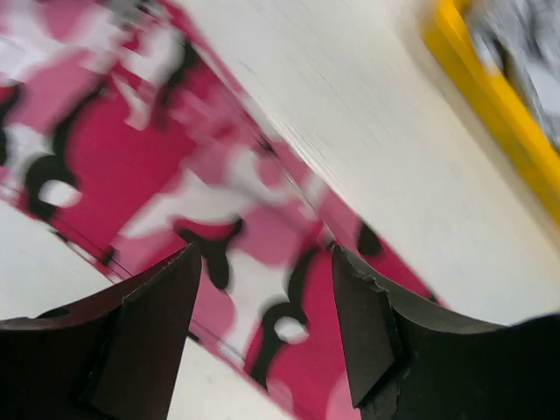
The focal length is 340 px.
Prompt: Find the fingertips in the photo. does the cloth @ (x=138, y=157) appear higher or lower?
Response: higher

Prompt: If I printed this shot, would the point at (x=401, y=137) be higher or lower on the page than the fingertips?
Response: higher

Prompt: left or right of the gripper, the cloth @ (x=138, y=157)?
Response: left

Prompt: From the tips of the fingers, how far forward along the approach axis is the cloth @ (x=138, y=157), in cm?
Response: about 13.8 cm

